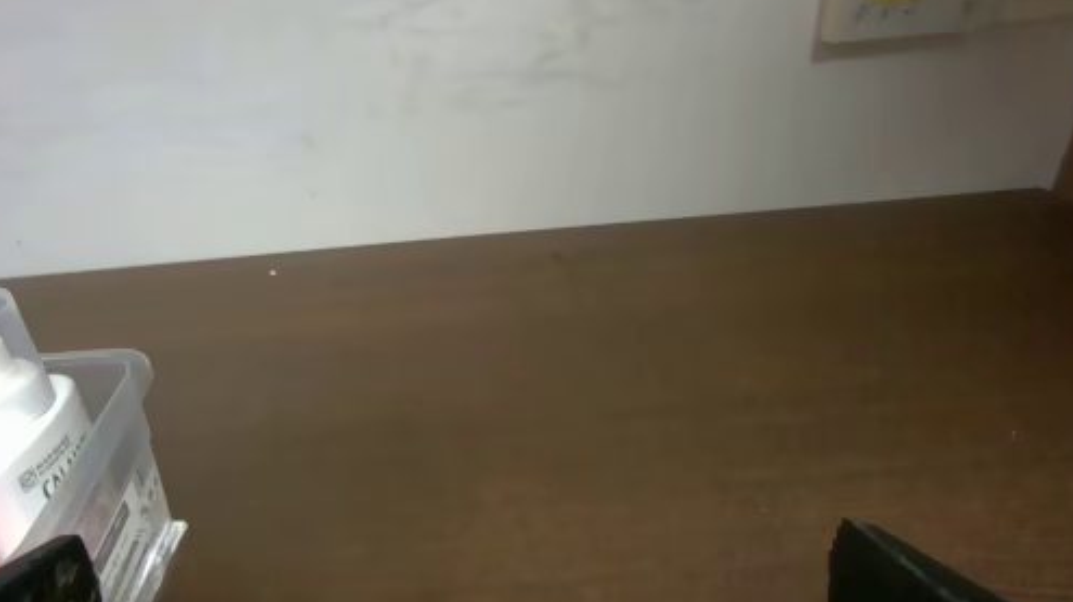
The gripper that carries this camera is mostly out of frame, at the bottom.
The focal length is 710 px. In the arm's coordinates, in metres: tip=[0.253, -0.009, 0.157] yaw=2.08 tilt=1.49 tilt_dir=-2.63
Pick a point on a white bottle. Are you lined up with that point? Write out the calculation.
White bottle: pixel (18, 447)
Where the gripper would land if lowered vertically: below the image
Gap right in the image ~ -0.151 m
Gap up in the image ~ 0.125 m
Image right, in the arm's axes = (cos(yaw), sin(yaw)) = (cos(2.08), sin(2.08)) = (-0.487, 0.873)
Image up, in the arm's axes = (-sin(yaw), cos(yaw)) = (-0.873, -0.487)
Move = gap right * image right + gap up * image up = -0.151 * (-0.487, 0.873) + 0.125 * (-0.873, -0.487) = (-0.036, -0.193) m
Goal = tip + move = (0.253, -0.009) + (-0.036, -0.193) = (0.217, -0.202) m
Distance to move = sqrt((-0.036)**2 + (-0.193)**2) = 0.196 m
Lined up (within 0.02 m)? 0.196 >= 0.02, so no
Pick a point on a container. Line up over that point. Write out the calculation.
Container: pixel (109, 483)
Where the gripper would land if lowered vertically: below the image
Gap right in the image ~ -0.126 m
Gap up in the image ~ 0.128 m
Image right, in the arm's axes = (cos(yaw), sin(yaw)) = (cos(2.08), sin(2.08)) = (-0.487, 0.873)
Image up, in the arm's axes = (-sin(yaw), cos(yaw)) = (-0.873, -0.487)
Move = gap right * image right + gap up * image up = -0.126 * (-0.487, 0.873) + 0.128 * (-0.873, -0.487) = (-0.050, -0.172) m
Goal = tip + move = (0.253, -0.009) + (-0.050, -0.172) = (0.203, -0.181) m
Distance to move = sqrt((-0.050)**2 + (-0.172)**2) = 0.179 m
Lined up to begin with (within 0.02 m)? 0.179 >= 0.02, so no
